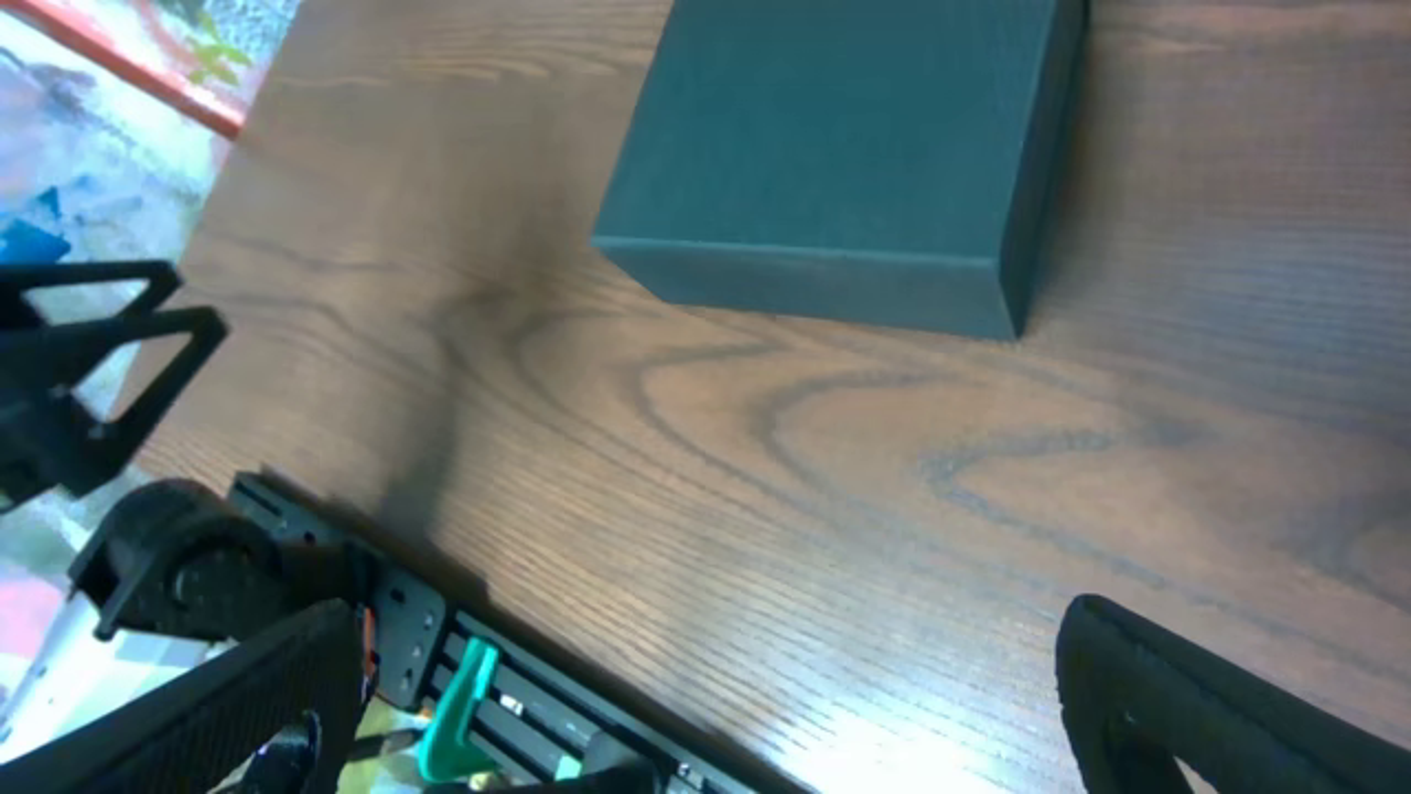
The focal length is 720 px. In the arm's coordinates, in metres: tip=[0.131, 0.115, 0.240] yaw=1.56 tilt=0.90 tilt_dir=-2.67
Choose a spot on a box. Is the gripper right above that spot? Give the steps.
Box: at (845, 142)
Where the gripper would land: (998, 649)
Offset right in the image: about -0.024 m
Offset up in the image: about 0.209 m
Image right, in the arm's axes = (cos(yaw), sin(yaw)) = (cos(1.56), sin(1.56)) = (0.011, 1.000)
Image up, in the arm's axes = (-sin(yaw), cos(yaw)) = (-1.000, 0.011)
Move = offset right * image right + offset up * image up = -0.024 * (0.011, 1.000) + 0.209 * (-1.000, 0.011) = (-0.209, -0.022) m
Goal = tip + move = (0.131, 0.115) + (-0.209, -0.022) = (-0.078, 0.093) m
Length of the move = sqrt((-0.209)^2 + (-0.022)^2) = 0.210 m
Lined up (within 0.02 m)? 0.210 >= 0.02, so no
